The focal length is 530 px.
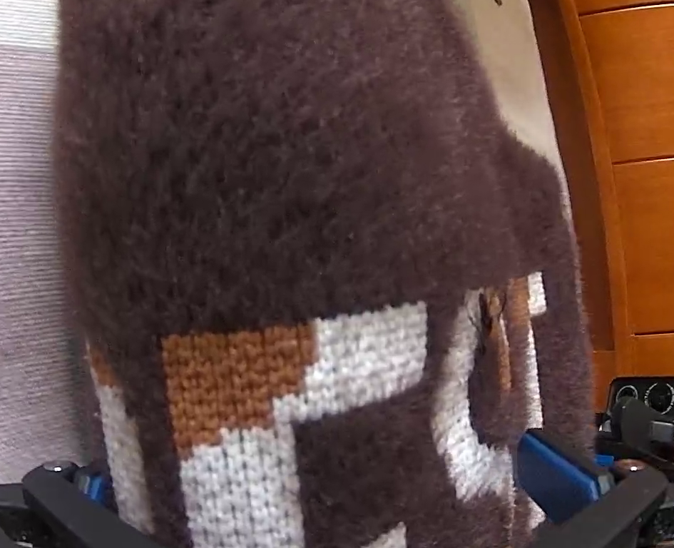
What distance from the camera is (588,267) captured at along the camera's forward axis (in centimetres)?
66.2

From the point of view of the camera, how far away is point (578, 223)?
0.667m

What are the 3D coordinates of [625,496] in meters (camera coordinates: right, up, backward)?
(0.050, -0.038, -0.076)

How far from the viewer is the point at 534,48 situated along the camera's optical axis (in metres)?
0.685

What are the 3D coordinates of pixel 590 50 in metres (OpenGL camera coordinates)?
(0.363, 0.329, -0.655)

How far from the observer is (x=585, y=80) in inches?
25.75

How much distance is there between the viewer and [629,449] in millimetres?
236

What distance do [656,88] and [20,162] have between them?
76.3cm

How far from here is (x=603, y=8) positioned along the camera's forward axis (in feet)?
2.108

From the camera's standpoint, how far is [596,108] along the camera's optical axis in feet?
2.146

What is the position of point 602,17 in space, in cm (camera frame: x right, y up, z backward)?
(38.6, 38.4, -64.3)

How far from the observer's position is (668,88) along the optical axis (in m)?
0.608

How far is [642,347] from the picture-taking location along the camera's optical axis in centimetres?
63.2
